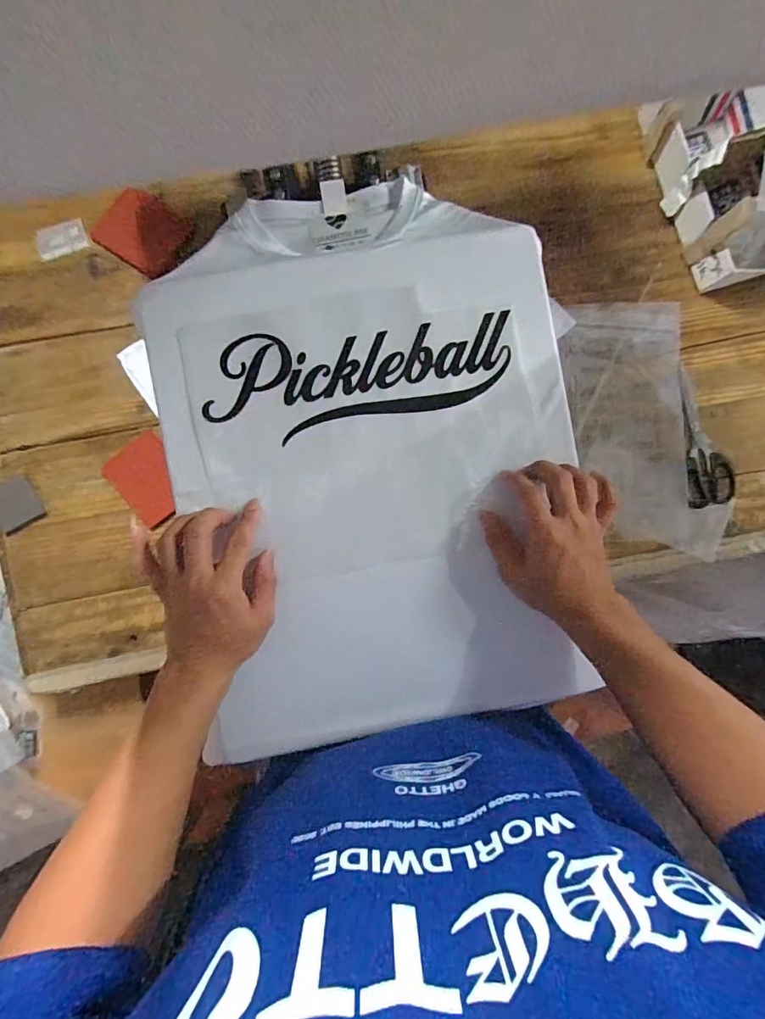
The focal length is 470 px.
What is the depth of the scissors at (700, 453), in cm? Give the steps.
Edge pixels: (683, 366), (693, 509)
Physical span parallel to the image plane ≈ 18.2 cm
Apparent span = √((693 - 683)² + (509 - 366)²) = 143 px
Depth = focal length · physical span / apparent span = 470 · 18.2 / 143 = 59.8 cm
